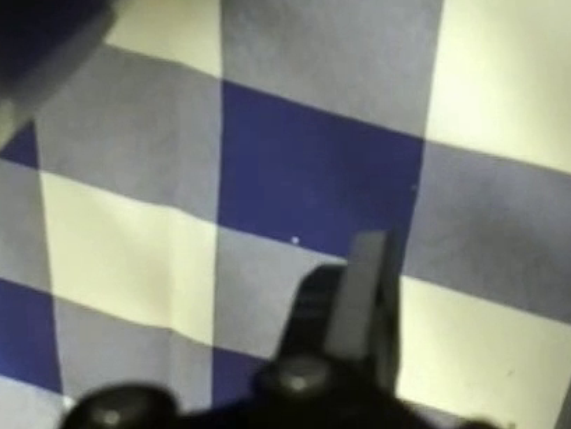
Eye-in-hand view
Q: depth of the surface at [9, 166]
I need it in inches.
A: Around 9.8 inches.
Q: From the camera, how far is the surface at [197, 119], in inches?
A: Maybe 8.6 inches.
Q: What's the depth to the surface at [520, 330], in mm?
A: Close to 221 millimetres.
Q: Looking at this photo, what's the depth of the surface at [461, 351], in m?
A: Approximately 0.232 metres.
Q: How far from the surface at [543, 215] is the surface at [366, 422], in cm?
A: Around 10.1 centimetres.
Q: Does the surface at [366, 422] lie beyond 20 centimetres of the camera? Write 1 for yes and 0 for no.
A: 0
